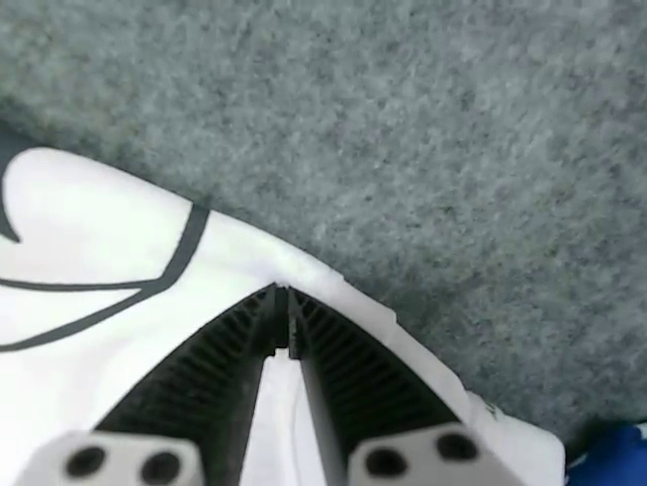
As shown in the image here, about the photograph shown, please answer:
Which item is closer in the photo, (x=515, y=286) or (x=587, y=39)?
(x=587, y=39)

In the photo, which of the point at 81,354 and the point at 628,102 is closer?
the point at 628,102

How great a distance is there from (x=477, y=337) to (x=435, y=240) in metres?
0.032

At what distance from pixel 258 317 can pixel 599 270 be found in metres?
0.088

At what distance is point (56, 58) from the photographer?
9.9cm

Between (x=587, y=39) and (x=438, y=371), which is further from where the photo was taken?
(x=438, y=371)

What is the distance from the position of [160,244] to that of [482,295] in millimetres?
84

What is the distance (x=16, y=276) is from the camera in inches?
4.53

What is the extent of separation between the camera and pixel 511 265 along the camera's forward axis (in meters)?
0.118

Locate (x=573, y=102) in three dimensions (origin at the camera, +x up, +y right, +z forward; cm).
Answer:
(3.0, 5.7, 10.3)

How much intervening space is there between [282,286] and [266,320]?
11 millimetres

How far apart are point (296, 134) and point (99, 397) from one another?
9.1 cm

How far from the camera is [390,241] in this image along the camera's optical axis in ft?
0.381

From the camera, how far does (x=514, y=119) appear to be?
4.11 inches

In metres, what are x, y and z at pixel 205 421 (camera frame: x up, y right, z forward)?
(-0.033, -0.020, 0.084)

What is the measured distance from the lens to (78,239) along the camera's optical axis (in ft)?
0.365

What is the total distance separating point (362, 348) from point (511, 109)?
0.206ft

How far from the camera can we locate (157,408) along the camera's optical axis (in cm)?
8.5

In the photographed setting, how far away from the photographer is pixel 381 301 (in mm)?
123

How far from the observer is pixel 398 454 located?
0.245 feet

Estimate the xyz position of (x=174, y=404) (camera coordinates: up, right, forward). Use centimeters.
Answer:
(-3.1, -2.7, 8.6)
